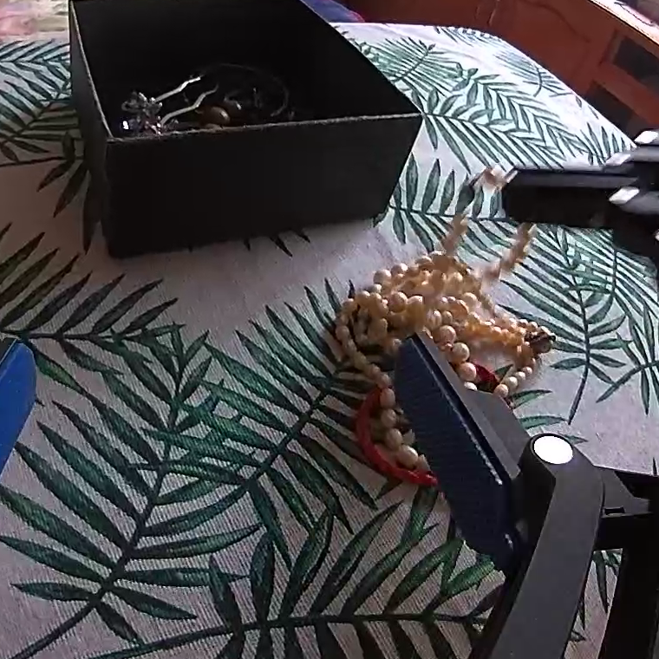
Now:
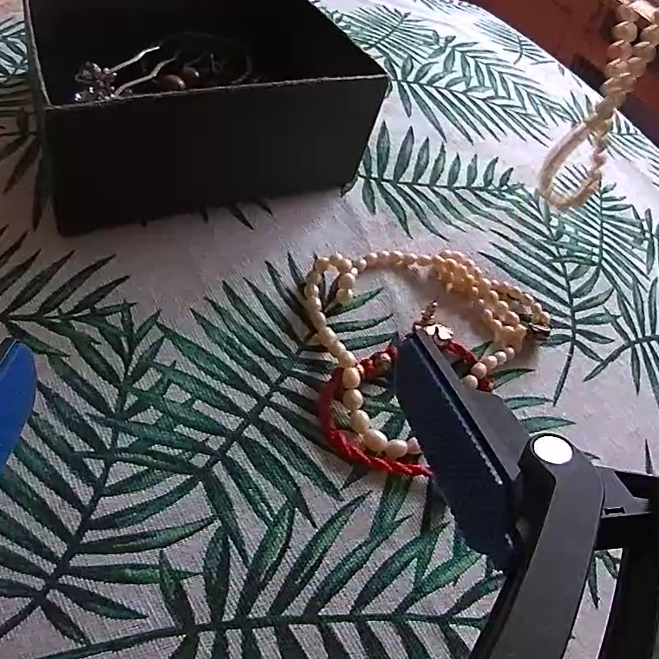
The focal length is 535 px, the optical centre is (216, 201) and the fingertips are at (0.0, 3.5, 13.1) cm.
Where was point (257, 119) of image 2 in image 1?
[297, 154]
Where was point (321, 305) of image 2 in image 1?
[357, 329]
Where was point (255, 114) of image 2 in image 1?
[295, 150]
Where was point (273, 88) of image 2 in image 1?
[316, 125]
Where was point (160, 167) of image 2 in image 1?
[209, 197]
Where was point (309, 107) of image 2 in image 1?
[347, 144]
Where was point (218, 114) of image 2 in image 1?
[261, 148]
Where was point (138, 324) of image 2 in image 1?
[187, 345]
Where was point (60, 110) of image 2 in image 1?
[120, 143]
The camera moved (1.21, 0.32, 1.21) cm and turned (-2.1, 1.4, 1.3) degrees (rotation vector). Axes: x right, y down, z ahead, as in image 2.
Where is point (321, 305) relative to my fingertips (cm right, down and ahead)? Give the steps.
Match in image 1: (357, 329)
Lens distortion: too large to triangulate
Depth by eye ~ 18.6 cm
Right of the camera ~ 3.8 cm
Down from the camera ~ 3.7 cm
Offset = (right, down, depth) - fingertips = (3.8, 3.7, 18.6) - (0.0, 3.5, 13.1) = (3.8, 0.2, 5.5) cm
Is that point where the fingertips would close? no
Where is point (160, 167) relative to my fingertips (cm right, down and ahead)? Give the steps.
Match in image 1: (209, 197)
Lens distortion: small
Corrected for the turn = (209, 197) rotated by (2.1, -1.4, -1.3) degrees = (196, 178)
Parallax in x = 196 - 160 = 36 px
Pixels from centre = 196 - 216 = -20 px
Depth = (focal length * move right - pixels from centre * move ahead) / parallax = (535 * 1.21 - (-20) * 1.21) / 36 = (647.35 - (-24.2)) / 36 = 671.55 / 36 = 18.7 cm
Right of the camera = (x - centre x) * depth / focal length = (160 - 216) * 18.7 / 535 = -2.0 cm
Down from the camera = (y - centre y) * depth / focal length = (167 - 201) * 18.7 / 535 = -1.2 cm
Offset = (right, down, depth) - fingertips = (-2.0, -1.2, 18.7) - (0.0, 3.5, 13.1) = (-2.0, -4.7, 5.6) cm
Is that point where the fingertips would close? no
